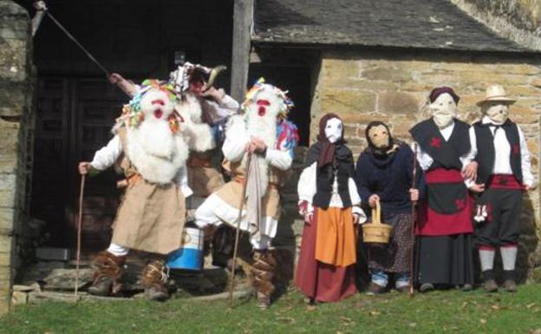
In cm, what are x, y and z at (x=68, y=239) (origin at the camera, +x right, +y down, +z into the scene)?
(-228, 81, 1148)

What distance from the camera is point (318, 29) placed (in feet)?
34.6

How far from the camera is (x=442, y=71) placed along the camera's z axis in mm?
10469

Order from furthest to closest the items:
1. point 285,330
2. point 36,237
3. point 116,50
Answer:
point 116,50 > point 36,237 > point 285,330

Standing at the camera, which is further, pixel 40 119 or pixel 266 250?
pixel 40 119

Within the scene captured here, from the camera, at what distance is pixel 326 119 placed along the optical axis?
921 cm

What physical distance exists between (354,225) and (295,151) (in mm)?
1266

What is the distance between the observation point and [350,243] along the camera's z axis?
352 inches

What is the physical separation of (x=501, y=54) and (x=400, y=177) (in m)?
2.24

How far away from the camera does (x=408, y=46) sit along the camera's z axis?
10.3m

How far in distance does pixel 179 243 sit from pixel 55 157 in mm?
3487

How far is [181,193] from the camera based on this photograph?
891 centimetres

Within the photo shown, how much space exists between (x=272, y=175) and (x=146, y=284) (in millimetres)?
1466

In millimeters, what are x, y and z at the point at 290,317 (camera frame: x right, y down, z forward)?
(160, 1234, 8383)

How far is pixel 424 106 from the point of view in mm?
10383

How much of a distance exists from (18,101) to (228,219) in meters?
2.11

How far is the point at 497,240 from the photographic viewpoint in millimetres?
9055

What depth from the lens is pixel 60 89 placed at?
11.8 metres

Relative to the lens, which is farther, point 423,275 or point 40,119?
point 40,119

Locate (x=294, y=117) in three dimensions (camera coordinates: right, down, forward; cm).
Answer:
(28, -58, 1199)

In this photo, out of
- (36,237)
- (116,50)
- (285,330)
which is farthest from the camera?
(116,50)

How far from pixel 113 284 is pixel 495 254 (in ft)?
12.0

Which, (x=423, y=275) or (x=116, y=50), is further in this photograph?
(x=116, y=50)
